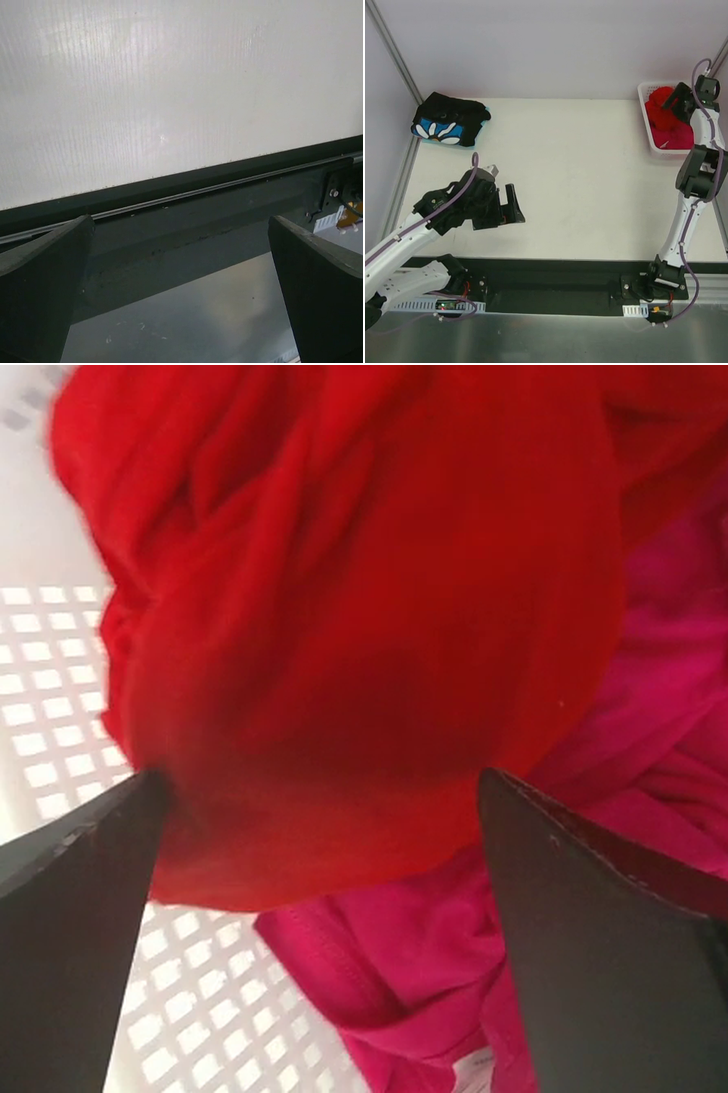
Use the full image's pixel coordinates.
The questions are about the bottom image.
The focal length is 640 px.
Q: Which way to the magenta t-shirt located at <714, 720> from the tool tip, left or right?
A: right
Q: Measure how far the white basket located at <48, 686> is from the gripper's fingertips. (Unit: cm)
A: approx. 10.8 cm
Q: Do you know how far the fingertips are from the red t-shirt located at <355, 556>, in cm?
A: approx. 5.3 cm
